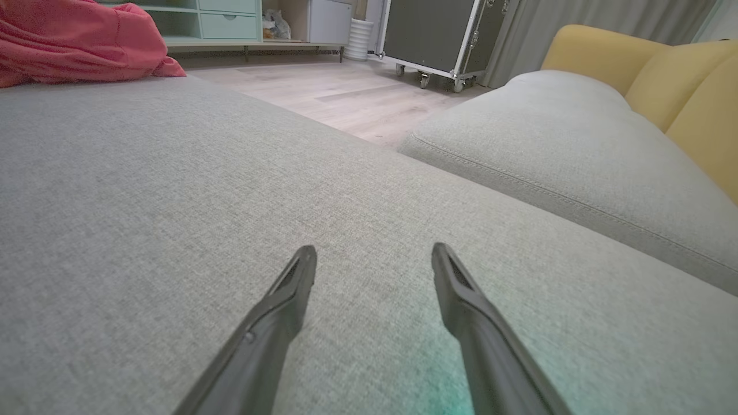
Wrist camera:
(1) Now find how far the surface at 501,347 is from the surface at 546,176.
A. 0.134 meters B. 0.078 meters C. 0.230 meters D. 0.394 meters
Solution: D. 0.394 meters
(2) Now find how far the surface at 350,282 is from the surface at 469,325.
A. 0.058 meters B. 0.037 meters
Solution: A. 0.058 meters
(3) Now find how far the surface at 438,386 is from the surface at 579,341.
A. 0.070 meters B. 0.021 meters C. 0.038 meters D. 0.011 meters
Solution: A. 0.070 meters
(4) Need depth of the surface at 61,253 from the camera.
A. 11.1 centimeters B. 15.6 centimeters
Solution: A. 11.1 centimeters
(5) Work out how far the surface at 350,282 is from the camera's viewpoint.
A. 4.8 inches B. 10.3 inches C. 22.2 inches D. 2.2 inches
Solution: A. 4.8 inches
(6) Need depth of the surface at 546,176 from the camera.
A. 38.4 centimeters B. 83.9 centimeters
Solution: A. 38.4 centimeters
